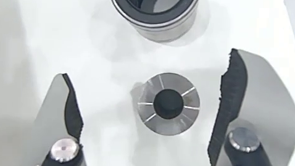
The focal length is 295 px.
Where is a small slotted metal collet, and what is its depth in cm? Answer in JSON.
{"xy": [166, 104], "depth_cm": 17.5}
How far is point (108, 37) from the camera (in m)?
0.227
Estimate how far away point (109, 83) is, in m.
0.227
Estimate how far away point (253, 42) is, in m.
0.215
